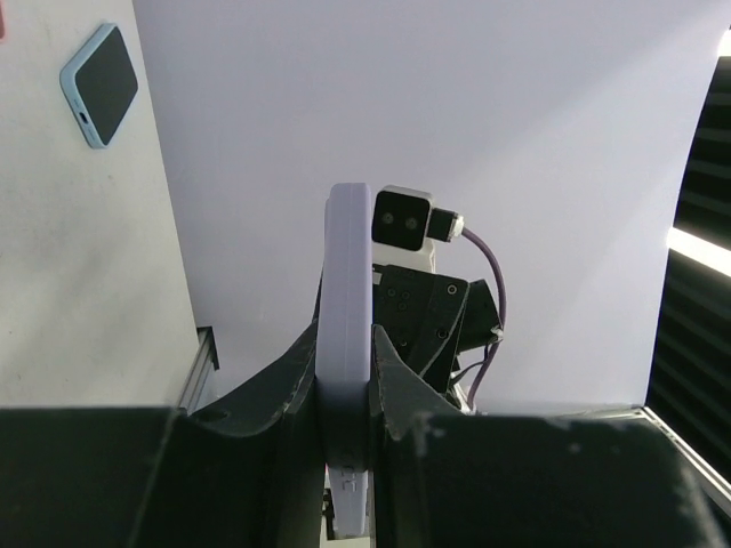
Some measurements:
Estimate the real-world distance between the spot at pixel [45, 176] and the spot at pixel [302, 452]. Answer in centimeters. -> About 38.4 cm, straight-line.
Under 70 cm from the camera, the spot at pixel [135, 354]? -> Yep
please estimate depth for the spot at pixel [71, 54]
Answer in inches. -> Approximately 16.0 in.
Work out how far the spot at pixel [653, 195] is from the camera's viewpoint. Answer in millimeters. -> Maybe 852 mm.
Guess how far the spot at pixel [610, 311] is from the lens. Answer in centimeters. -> Looks like 92.9 cm.
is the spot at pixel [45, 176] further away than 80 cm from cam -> Nope
